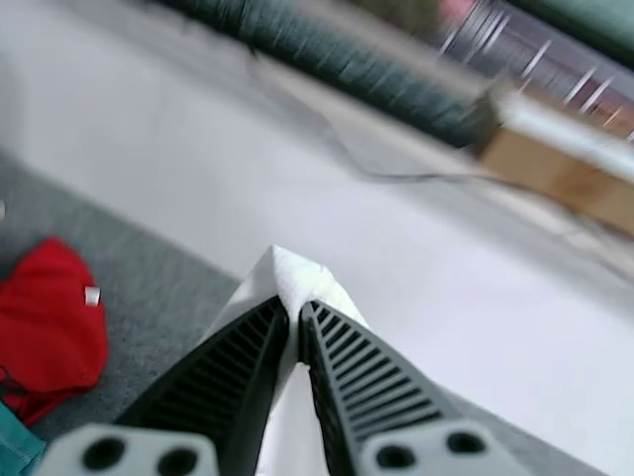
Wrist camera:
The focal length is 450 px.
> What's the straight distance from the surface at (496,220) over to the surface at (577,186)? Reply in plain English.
Measured in 3D, the distance from the surface at (496,220) to the surface at (577,186) is 65mm.
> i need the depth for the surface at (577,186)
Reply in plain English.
The estimated depth of the surface at (577,186) from the camera is 350mm.
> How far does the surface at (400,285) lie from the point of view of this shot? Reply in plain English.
Relative to the camera, the surface at (400,285) sits at a depth of 472mm.
